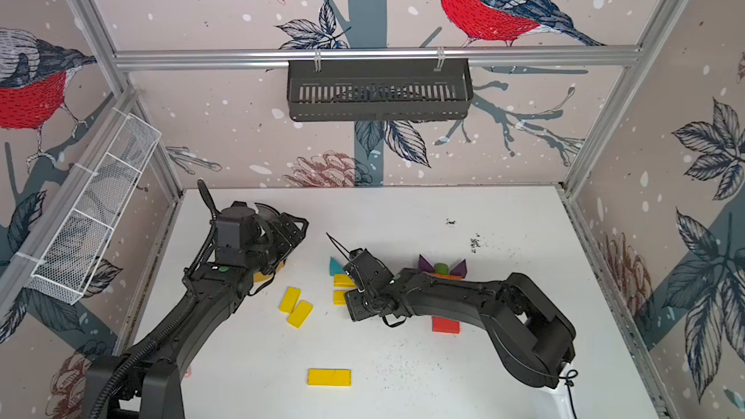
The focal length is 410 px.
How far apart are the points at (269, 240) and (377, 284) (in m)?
0.222
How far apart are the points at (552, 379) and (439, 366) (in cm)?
37.9
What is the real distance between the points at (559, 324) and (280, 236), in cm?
48.3
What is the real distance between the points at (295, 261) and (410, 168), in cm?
44.3
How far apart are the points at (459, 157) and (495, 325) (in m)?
0.759
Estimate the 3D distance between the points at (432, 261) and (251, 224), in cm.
53.0
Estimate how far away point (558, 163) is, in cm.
121.7
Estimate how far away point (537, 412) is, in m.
0.617
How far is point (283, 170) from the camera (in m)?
1.231
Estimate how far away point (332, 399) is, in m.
0.855
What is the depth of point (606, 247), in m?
1.100
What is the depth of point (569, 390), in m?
0.575
